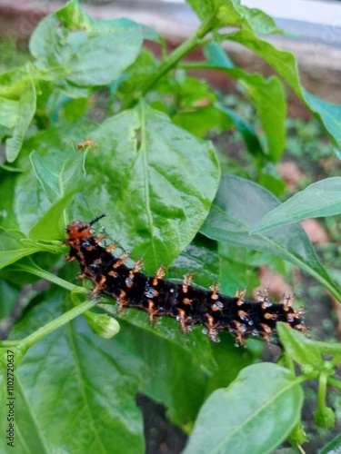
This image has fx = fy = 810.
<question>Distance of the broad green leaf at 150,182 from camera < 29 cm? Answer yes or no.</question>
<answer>Yes.</answer>
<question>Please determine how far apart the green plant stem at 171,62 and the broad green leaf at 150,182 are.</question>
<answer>~3.0 cm.</answer>
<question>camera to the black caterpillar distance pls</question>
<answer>~13.4 cm.</answer>
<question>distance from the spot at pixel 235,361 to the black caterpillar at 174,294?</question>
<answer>~2.2 cm.</answer>
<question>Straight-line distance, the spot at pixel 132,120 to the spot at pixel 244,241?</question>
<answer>~3.1 cm.</answer>
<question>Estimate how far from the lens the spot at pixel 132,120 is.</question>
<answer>~14.6 cm.</answer>
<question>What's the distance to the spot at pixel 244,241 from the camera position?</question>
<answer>~13.8 cm.</answer>
